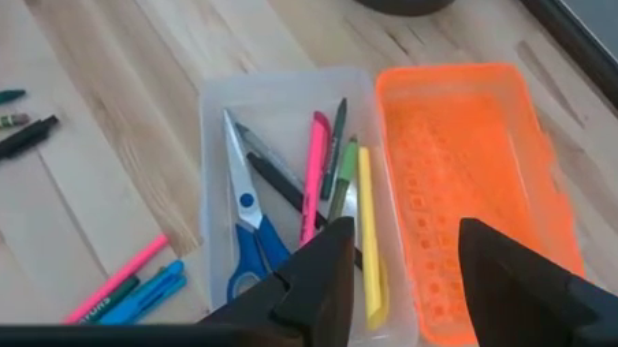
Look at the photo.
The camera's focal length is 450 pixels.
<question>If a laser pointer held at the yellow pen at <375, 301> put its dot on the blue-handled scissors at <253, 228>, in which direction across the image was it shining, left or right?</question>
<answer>Left</answer>
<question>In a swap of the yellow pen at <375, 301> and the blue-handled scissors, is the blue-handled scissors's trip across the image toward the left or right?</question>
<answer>Right</answer>
